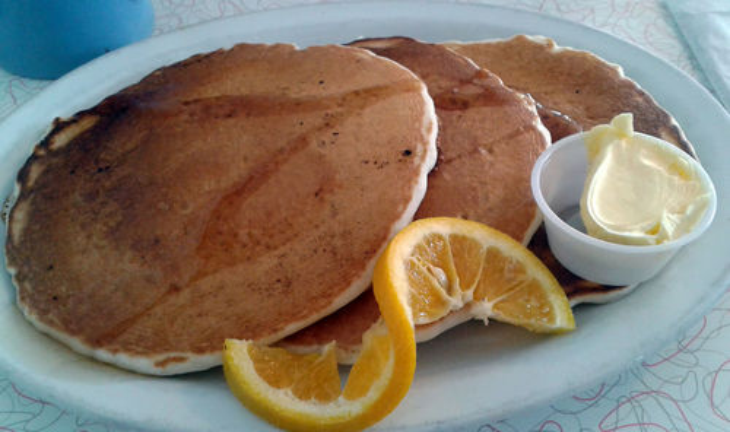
Query: the depth at the white plastic ramekin at (x=584, y=247), in cm? Answer in JSON.
Result: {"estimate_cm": 29}
Query: How far do you reckon the pancake at (x=462, y=170) is from the citrus slice at (x=476, y=276), in cm? Answer in JSON.
Result: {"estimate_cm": 5}
Query: Using depth, how far is the white plastic ramekin at (x=584, y=247) from the golden brown pancake at (x=219, y=202), in cm? Answer in JSON.
Result: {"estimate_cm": 12}
Query: Depth of the golden brown pancake at (x=219, y=202) from the viewer, in cm? Answer in JSON.
Result: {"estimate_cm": 31}
Query: Estimate the camera's range to the pancake at (x=462, y=170). Answer in cm. Answer in JSON.
Result: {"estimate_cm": 32}
Query: Range to the butter at (x=638, y=187), in cm? Answer in JSON.
Result: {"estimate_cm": 29}
